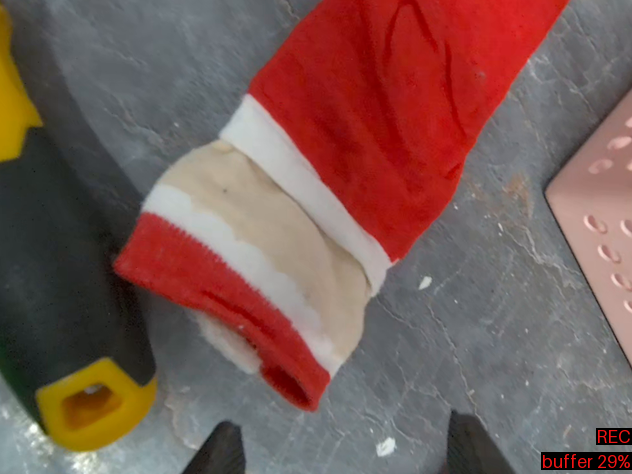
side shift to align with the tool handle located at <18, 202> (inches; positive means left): +2.7
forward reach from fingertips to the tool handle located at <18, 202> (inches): 0.8
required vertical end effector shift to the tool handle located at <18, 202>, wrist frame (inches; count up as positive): +1.8
